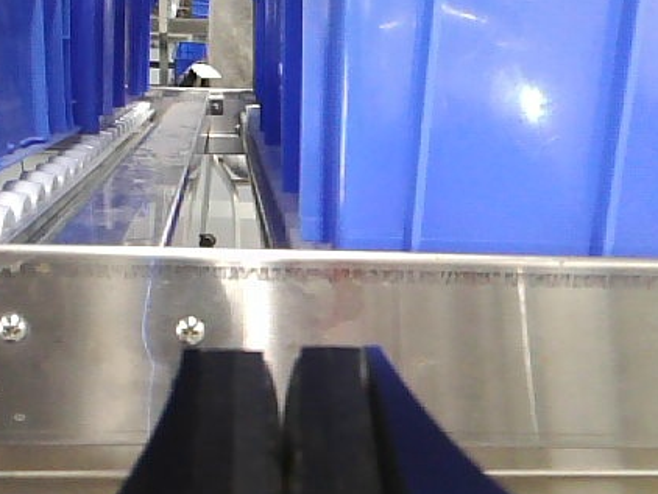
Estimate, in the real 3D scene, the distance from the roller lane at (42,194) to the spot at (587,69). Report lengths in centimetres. 33.2 cm.
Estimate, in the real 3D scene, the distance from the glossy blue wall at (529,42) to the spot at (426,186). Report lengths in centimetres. 5.8 cm.
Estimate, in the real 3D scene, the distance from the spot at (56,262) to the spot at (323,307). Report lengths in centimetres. 8.9 cm.
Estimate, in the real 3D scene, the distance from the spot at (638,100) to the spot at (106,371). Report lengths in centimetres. 19.9 cm.
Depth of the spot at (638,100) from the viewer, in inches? 10.4 in.
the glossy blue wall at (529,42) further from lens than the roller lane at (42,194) Nope.
